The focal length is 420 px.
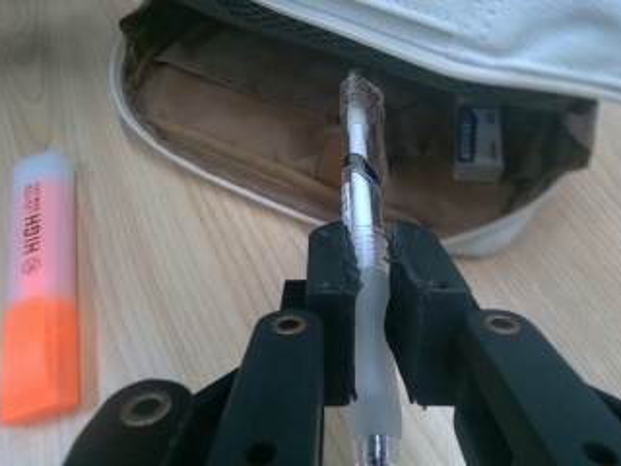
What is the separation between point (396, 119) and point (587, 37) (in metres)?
0.083

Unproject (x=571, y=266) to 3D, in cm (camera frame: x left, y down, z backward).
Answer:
(-9.9, 1.3, -15.4)

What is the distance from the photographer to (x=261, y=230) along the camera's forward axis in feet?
0.591

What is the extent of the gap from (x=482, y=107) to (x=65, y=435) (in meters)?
0.198

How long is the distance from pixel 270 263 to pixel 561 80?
0.118 meters

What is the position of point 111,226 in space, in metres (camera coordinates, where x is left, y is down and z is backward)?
(0.088, -0.003, -0.192)

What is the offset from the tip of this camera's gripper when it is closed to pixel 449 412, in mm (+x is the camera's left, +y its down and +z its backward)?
(-30, 51, -21)

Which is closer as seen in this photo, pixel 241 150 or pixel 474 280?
pixel 474 280

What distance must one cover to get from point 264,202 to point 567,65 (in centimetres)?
11.9

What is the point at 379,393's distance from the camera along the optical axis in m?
0.082

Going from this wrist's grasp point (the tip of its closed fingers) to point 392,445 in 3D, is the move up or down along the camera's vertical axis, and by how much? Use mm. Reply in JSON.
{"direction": "down", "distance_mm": 34}

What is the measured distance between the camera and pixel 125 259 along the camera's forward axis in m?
0.182

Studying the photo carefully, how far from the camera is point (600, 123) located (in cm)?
18.6

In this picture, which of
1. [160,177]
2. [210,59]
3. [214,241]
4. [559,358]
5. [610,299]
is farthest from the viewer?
[210,59]

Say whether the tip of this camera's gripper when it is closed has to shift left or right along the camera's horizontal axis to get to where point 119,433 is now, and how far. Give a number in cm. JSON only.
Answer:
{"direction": "left", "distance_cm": 3.8}

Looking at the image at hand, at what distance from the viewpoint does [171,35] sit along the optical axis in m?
0.236

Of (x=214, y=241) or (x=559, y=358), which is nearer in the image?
(x=559, y=358)

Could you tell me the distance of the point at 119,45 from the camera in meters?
0.223

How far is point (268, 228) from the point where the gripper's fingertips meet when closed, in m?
0.076

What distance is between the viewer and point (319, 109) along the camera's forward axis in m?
0.200

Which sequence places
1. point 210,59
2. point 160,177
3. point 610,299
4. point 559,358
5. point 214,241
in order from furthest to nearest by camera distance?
1. point 210,59
2. point 160,177
3. point 214,241
4. point 610,299
5. point 559,358

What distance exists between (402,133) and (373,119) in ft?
0.188

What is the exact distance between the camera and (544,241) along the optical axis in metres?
0.161

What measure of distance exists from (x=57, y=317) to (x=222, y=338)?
0.062 m

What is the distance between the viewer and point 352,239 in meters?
0.097

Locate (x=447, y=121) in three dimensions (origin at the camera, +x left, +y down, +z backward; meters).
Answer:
(-0.061, -0.049, -0.184)

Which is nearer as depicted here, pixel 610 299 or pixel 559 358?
pixel 559 358
